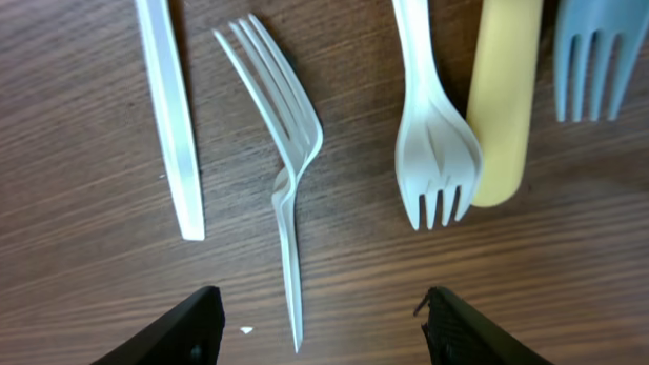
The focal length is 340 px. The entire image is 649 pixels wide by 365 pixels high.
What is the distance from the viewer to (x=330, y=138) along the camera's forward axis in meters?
0.118

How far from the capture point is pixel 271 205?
0.135 metres

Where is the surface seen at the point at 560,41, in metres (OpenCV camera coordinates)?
(0.068, -0.041, 0.097)

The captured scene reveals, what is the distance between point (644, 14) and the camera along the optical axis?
0.302 feet

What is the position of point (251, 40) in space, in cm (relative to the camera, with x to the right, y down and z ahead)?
(-2.1, -4.1, 9.9)

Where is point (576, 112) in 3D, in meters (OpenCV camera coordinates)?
(0.078, -0.022, 0.103)

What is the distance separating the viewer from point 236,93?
0.356 ft

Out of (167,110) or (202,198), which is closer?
(167,110)

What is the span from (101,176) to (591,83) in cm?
17.1

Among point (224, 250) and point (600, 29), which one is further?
point (224, 250)

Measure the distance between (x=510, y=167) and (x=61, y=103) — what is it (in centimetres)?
15.1

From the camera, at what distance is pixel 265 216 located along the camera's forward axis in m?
0.138

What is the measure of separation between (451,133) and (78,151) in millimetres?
127

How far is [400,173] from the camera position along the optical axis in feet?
0.365

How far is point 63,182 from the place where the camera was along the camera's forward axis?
0.127 meters

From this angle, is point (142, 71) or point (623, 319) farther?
point (623, 319)

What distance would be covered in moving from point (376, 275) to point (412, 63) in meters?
0.099

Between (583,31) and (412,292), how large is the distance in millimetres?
126

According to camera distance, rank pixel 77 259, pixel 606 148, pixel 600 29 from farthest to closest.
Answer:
1. pixel 77 259
2. pixel 606 148
3. pixel 600 29

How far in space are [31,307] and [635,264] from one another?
0.297 m

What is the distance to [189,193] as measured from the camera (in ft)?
0.427

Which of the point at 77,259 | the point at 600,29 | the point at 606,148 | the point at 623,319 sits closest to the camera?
the point at 600,29

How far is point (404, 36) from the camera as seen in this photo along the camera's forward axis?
0.097 meters
